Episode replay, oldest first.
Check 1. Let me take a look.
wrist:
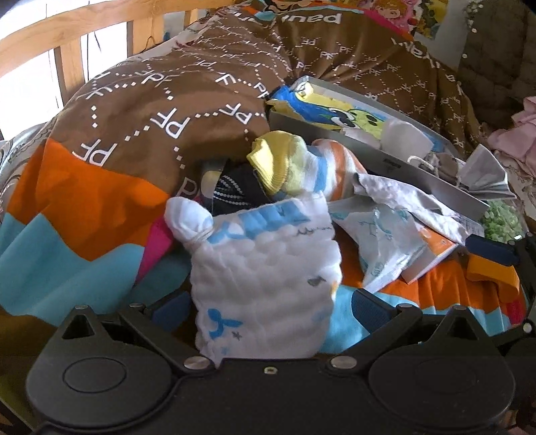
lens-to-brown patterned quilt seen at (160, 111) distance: 19.5 centimeters
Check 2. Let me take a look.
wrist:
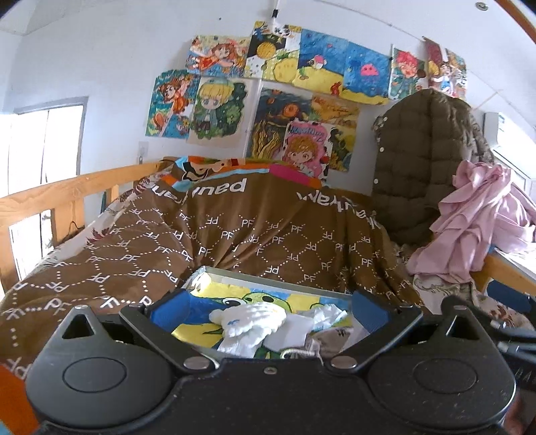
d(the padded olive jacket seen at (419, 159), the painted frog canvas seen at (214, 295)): 84.9 centimeters
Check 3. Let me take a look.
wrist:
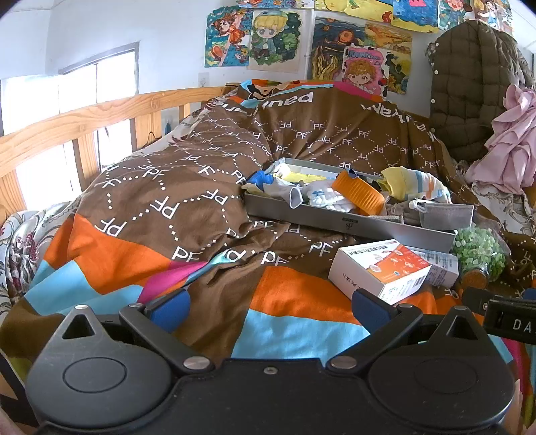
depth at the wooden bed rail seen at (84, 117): 33.4 centimeters
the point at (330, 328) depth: 22.5 centimeters
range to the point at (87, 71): 119.3 centimeters
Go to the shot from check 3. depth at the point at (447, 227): 33.2 centimeters
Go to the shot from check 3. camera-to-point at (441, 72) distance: 71.6 centimeters
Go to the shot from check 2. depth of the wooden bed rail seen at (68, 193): 43.7 centimeters
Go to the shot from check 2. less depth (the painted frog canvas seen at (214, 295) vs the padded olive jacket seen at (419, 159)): the painted frog canvas
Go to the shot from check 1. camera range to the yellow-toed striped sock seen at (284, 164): 19.9 centimeters
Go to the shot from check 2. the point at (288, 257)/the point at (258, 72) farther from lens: the point at (258, 72)
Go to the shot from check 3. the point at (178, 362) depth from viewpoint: 5.8 centimeters
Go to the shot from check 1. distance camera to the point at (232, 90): 24.6 centimeters
